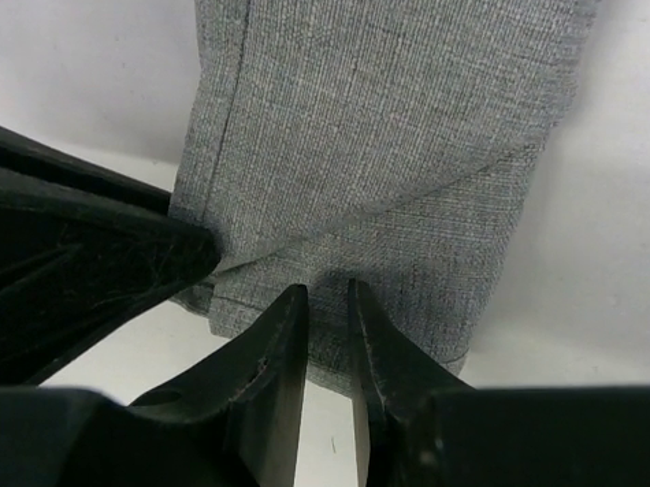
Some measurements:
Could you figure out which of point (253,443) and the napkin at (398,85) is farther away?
napkin at (398,85)

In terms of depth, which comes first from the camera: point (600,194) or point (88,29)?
point (600,194)

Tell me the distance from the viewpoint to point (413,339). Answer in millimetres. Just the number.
146

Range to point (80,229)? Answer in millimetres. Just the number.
124

